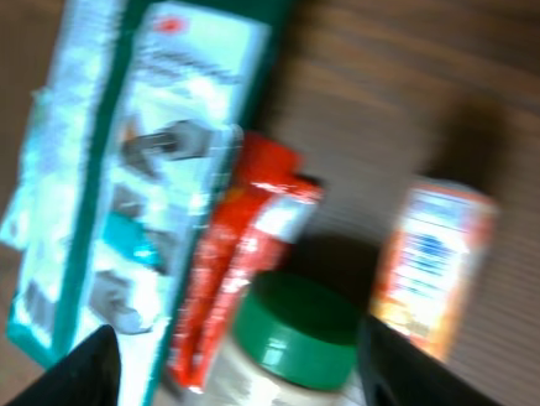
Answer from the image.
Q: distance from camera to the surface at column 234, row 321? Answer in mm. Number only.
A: 192
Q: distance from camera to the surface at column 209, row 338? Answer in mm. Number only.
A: 237
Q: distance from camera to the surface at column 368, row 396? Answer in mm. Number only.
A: 90
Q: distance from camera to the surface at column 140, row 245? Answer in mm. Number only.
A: 210
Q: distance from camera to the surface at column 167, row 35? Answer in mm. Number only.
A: 194
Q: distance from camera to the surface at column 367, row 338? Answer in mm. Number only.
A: 89
